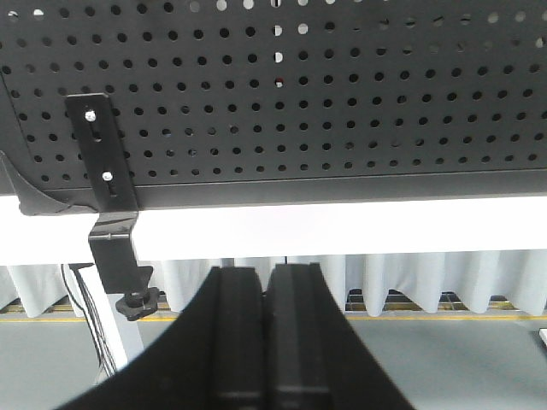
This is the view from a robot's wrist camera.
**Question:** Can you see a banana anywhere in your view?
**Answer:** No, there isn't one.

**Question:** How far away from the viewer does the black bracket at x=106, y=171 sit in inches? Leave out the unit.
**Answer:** 12.0

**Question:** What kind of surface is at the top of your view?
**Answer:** A perforated panel

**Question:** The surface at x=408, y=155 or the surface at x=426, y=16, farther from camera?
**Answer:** surface at x=408, y=155

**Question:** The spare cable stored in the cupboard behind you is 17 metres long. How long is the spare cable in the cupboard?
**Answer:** The spare cable is 17 metres long.

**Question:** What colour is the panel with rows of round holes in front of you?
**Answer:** The panel is dark grey.

